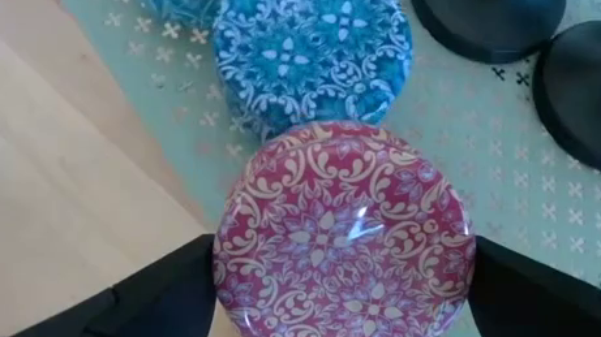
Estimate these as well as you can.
range delta pixel (29, 43) minus the red patterned tin near (343, 249)	21.4 cm
depth reading for pixel (320, 315)	9.8 cm
pixel (87, 125) distance to camera	29.4 cm
depth reading for pixel (94, 284)	26.5 cm
